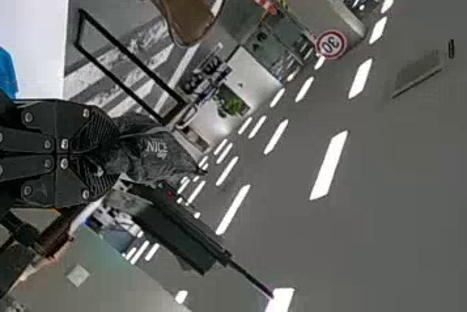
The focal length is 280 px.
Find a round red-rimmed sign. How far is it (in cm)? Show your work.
Location: (331, 45)
Edges: (315, 44), (345, 44)
Span in the image = 345 - 315 = 30 px
Actual span ~ 43.9 cm
Distance from the camera = focal length * actual span / span in the image = 280 * 43.9 / 30 = 409.7 cm
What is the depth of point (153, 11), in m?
2.841
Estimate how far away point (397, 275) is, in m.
1.902
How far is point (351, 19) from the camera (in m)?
6.944
